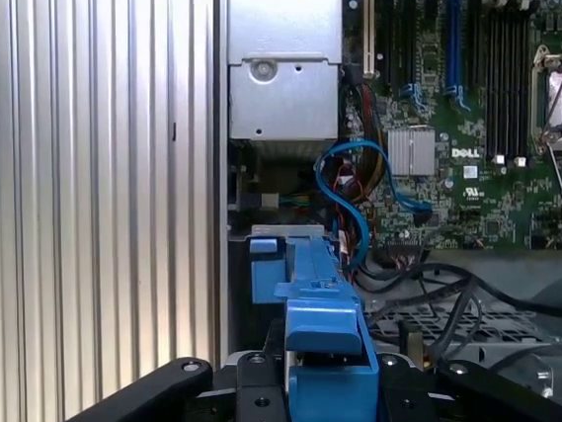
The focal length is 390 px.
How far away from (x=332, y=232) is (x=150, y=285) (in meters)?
0.187

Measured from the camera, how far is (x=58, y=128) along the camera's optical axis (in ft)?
1.246

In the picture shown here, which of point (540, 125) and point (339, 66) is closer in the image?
point (339, 66)

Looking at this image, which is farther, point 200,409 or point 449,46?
point 449,46

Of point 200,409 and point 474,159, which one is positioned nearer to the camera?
point 200,409

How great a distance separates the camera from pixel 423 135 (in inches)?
14.30

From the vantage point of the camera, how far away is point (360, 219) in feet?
0.890

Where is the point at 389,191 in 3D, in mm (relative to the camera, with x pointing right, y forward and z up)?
(103, 371, 19)

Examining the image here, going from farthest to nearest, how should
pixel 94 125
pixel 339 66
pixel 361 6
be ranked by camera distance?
pixel 94 125 > pixel 361 6 > pixel 339 66

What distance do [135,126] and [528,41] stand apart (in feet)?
1.256

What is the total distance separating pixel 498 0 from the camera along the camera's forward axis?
35.0 cm

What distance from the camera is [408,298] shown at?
0.380 meters

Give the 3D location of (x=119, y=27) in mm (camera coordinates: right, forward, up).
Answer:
(-159, 382, 180)

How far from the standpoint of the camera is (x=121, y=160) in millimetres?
381

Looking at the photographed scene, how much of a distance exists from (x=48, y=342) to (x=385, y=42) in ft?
1.432

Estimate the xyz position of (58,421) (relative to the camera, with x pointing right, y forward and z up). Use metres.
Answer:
(-0.221, 0.382, -0.209)

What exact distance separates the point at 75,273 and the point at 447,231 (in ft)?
1.196

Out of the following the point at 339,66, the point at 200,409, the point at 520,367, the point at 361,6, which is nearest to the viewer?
the point at 200,409

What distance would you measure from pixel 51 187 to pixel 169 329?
181mm

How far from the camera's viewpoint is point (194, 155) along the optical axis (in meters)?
0.384

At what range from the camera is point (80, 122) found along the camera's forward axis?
0.379 m

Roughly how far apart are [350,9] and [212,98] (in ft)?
0.496

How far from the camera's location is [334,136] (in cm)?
22.7
